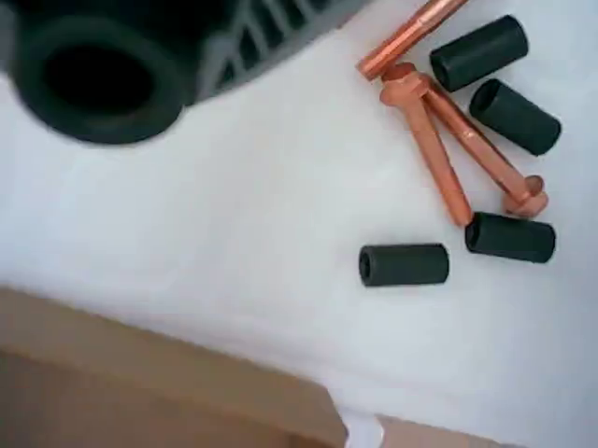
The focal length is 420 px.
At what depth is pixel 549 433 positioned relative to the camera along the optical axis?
0.27 metres

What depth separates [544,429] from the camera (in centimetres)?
26.6

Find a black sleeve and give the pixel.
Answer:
(94,78)
